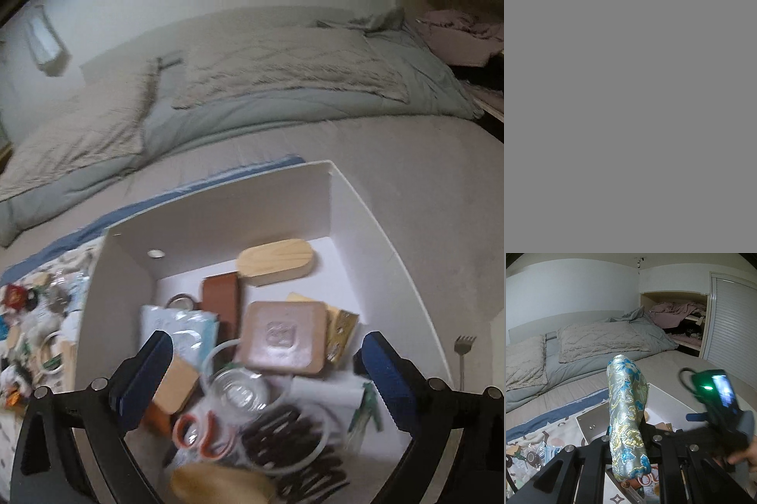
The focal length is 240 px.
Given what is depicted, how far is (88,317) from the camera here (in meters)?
0.171

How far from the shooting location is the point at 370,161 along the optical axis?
393mm

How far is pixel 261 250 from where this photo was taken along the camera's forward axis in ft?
0.892

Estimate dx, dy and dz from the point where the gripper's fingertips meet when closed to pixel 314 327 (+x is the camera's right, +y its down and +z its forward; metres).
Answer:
(0.040, 0.016, 0.054)

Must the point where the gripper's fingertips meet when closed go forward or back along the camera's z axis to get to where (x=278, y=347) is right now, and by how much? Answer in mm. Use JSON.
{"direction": "forward", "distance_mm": 54}

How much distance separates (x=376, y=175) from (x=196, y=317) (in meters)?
0.366

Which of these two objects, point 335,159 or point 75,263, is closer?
point 75,263

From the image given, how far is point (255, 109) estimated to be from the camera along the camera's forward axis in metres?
0.517

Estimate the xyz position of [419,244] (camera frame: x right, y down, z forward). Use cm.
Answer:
(22.5, -1.4, 26.8)

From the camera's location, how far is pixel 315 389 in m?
0.165

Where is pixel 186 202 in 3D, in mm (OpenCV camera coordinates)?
(-65, -49, 231)

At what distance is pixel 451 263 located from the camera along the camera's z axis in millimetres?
238

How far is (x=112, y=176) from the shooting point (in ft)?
1.812

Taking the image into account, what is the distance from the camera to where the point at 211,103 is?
0.519 m

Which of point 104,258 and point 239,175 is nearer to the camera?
point 104,258

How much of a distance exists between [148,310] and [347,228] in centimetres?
22.0

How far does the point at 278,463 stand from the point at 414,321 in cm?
13.6

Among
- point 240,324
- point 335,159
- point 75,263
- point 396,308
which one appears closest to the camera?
point 396,308

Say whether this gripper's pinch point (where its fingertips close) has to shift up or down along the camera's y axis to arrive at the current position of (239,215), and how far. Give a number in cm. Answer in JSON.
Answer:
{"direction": "up", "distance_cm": 8.2}

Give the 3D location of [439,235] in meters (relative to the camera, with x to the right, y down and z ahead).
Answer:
(0.270, -0.030, 0.268)

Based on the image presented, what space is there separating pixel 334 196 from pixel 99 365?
0.905 ft

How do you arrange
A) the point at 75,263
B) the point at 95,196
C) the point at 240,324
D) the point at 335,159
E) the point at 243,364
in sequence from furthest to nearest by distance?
the point at 95,196
the point at 335,159
the point at 75,263
the point at 240,324
the point at 243,364

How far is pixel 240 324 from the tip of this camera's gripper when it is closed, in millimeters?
124

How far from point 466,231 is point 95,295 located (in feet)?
1.604

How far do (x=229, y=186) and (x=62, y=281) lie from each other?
32.6 centimetres

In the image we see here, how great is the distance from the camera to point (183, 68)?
616mm
